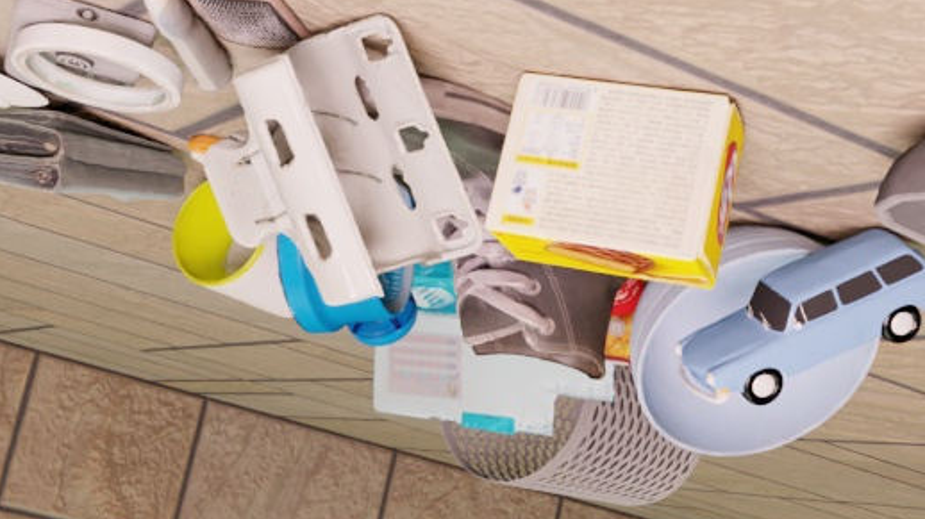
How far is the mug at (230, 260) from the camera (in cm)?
119.7
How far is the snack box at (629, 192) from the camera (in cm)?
79.4
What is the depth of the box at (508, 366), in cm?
128.3
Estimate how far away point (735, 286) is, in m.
0.947
